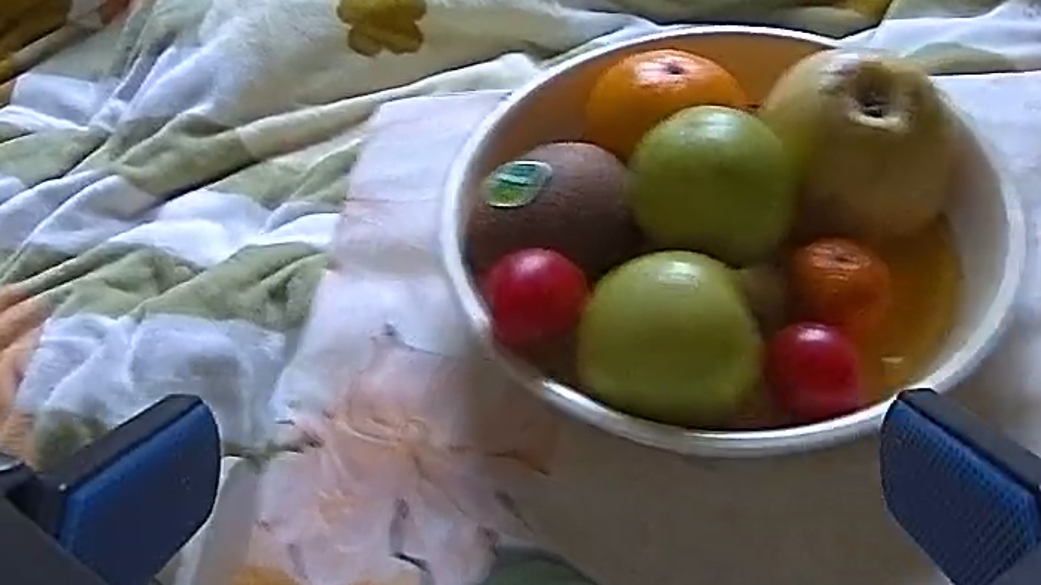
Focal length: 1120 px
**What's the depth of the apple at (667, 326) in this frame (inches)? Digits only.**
12.1

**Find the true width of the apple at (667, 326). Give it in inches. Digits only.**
2.1

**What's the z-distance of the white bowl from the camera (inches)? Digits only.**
13.9

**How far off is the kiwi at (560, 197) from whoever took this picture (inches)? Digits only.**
13.7

